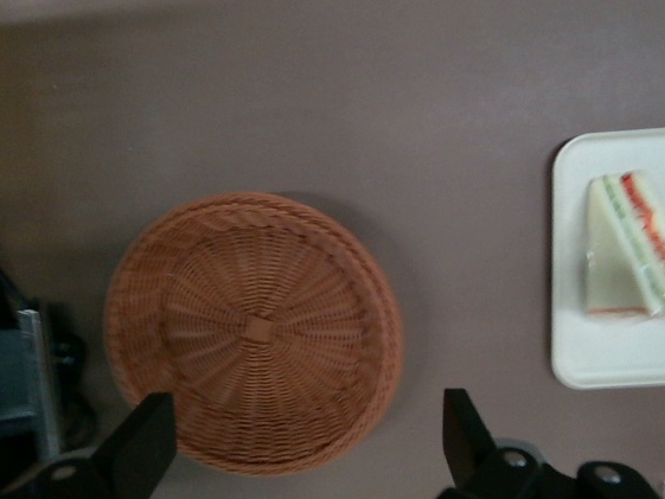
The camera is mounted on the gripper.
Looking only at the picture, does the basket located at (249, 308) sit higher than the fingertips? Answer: yes
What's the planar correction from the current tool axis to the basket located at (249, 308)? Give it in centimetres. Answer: left: 11.3, then down: 7.0
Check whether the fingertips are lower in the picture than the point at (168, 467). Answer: no
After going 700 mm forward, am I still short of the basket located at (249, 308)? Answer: no
